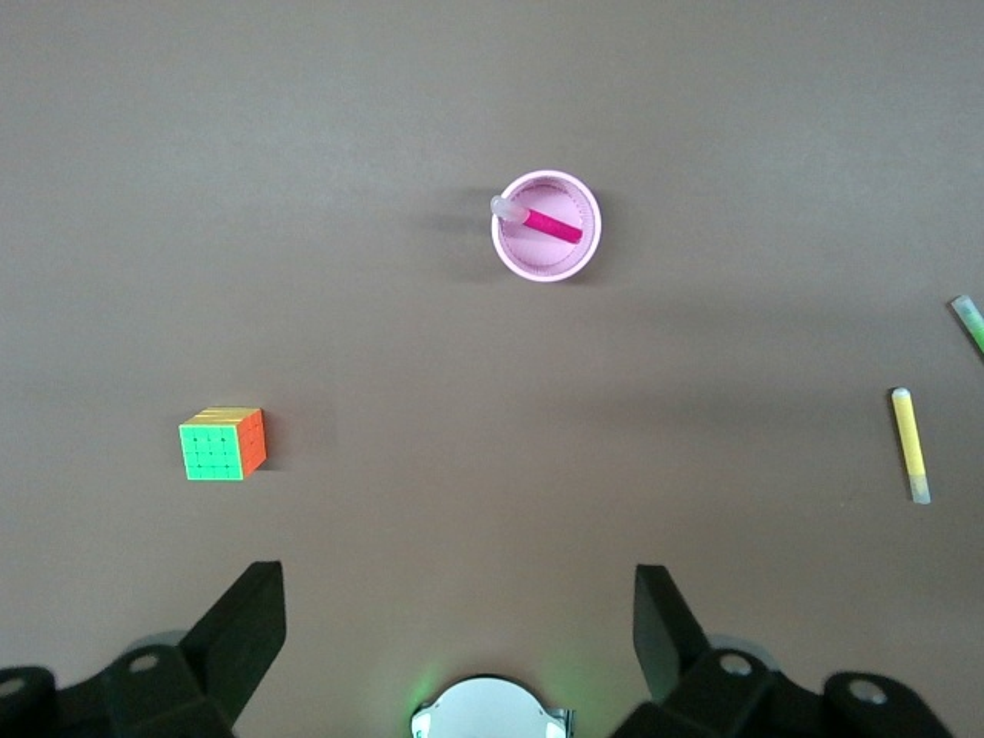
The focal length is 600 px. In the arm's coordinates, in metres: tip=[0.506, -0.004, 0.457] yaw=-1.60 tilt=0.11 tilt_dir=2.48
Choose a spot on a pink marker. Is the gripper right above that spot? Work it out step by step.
Pink marker: pixel (511, 211)
Going straight down, the gripper lands at: (516, 356)
Offset right in the image ≈ 0.001 m
Offset up in the image ≈ 0.135 m
Image right, in the arm's axes = (cos(yaw), sin(yaw)) = (cos(-1.60), sin(-1.60)) = (-0.029, -1.000)
Image up, in the arm's axes = (-sin(yaw), cos(yaw)) = (1.000, -0.029)
Move = offset right × image right + offset up × image up = 0.001 × (-0.029, -1.000) + 0.135 × (1.000, -0.029) = (0.135, -0.005) m
Goal = tip + move = (0.506, -0.004) + (0.135, -0.005) = (0.641, -0.009) m
Distance to move = √(0.135² + (-0.005)²) = 0.135 m
Lined up (within 0.02 m)? 0.135 ≥ 0.02, so no
